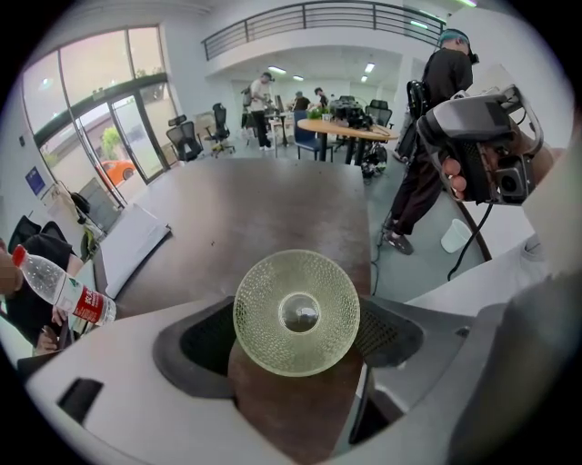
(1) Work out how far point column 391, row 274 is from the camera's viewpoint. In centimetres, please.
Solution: Around 91.3cm
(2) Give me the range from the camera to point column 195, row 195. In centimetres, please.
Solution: Around 34.2cm
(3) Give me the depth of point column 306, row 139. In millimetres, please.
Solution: Around 1632mm
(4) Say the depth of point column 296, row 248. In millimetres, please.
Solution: Around 216mm
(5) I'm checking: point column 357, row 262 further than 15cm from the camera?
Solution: Yes
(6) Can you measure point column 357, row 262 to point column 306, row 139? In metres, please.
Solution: Around 1.914m
